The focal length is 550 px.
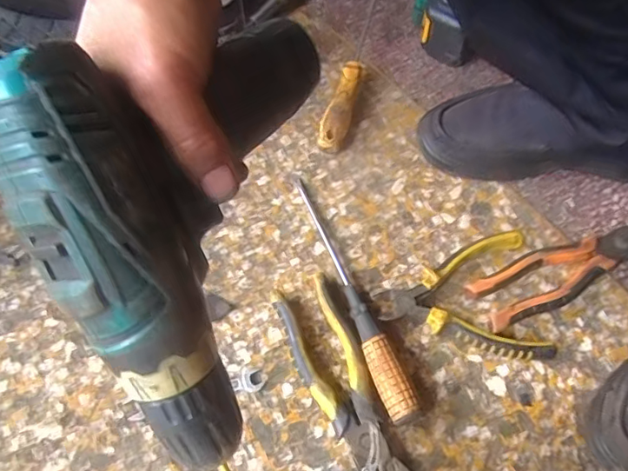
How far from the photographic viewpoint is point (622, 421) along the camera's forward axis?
16.24 inches

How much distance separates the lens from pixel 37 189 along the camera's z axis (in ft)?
0.628

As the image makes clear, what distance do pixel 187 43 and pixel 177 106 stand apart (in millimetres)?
26

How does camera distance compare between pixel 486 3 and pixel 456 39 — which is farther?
pixel 456 39

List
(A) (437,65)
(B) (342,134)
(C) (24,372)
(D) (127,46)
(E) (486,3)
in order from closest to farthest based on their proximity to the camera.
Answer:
(D) (127,46), (E) (486,3), (C) (24,372), (B) (342,134), (A) (437,65)

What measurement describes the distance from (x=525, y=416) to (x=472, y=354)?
0.207 feet

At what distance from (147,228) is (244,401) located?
11.18 inches

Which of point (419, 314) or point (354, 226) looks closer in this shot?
point (419, 314)

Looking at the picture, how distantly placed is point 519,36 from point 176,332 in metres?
0.350

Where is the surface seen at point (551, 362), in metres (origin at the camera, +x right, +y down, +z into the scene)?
(0.204, 0.109, 0.471)

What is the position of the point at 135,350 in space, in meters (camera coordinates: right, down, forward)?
(-0.070, 0.046, 0.216)

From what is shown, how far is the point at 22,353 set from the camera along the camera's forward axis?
475mm

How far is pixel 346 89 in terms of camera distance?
56.9cm

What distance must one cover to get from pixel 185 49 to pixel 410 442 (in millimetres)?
352

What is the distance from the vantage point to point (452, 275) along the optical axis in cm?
50.5

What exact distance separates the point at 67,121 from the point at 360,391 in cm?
32.7

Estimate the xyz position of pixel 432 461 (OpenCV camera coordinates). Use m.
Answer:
(0.095, 0.180, 0.436)

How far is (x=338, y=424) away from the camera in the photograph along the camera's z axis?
43.4 centimetres

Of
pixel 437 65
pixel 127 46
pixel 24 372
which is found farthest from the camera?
pixel 437 65

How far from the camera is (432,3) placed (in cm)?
58.5

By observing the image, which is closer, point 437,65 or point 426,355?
point 426,355

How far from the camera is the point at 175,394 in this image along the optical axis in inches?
9.05

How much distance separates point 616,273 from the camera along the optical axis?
19.99 inches
